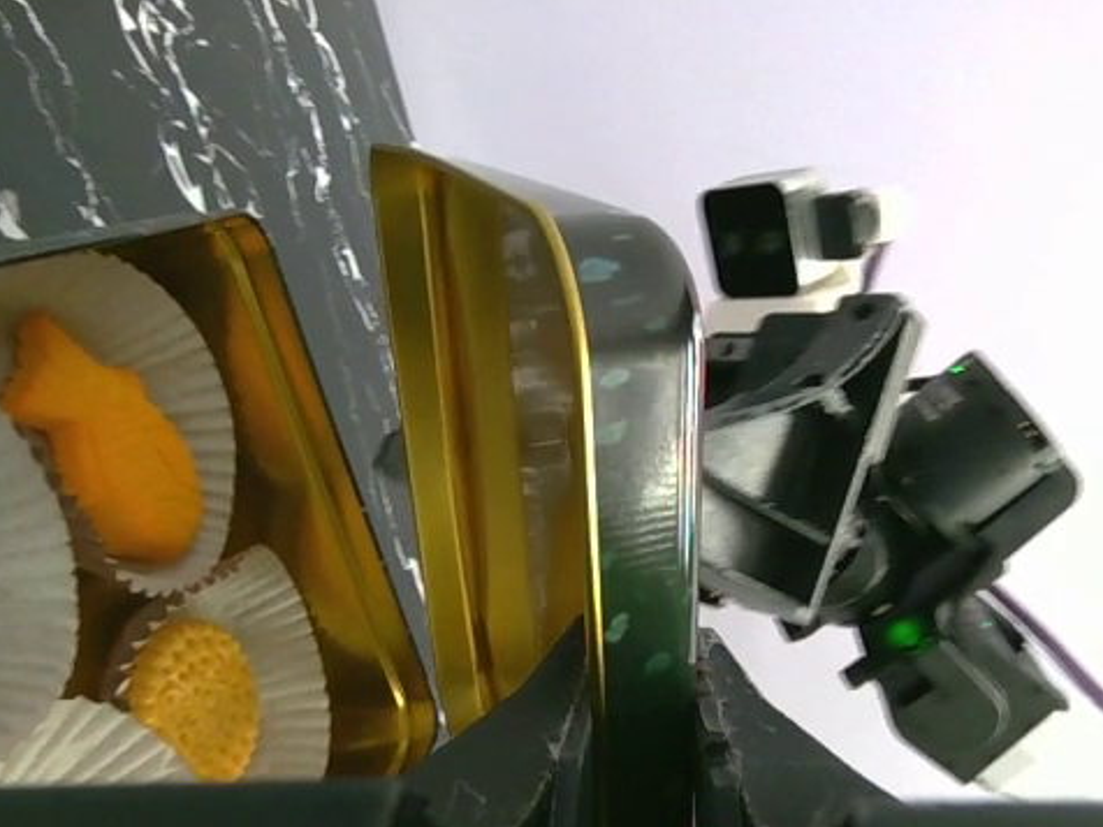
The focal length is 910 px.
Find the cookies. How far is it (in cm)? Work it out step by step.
Position in the image: (114, 445)
Edges: (20, 321), (187, 552)
Size in pixels = sqrt((187 - 20)^2 + (552 - 321)^2) = 285 px
Actual size ≈ 6.5 cm
Distance = focal length * actual size / size in pixels = 910 * 6.5 / 285 = 20.8 cm
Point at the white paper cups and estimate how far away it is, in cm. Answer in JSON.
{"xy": [10, 561], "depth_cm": 18.0}
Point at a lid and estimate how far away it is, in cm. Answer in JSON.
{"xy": [615, 422], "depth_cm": 9.7}
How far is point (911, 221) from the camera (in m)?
0.60
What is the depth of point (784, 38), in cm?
56.5
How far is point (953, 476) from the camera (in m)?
0.34
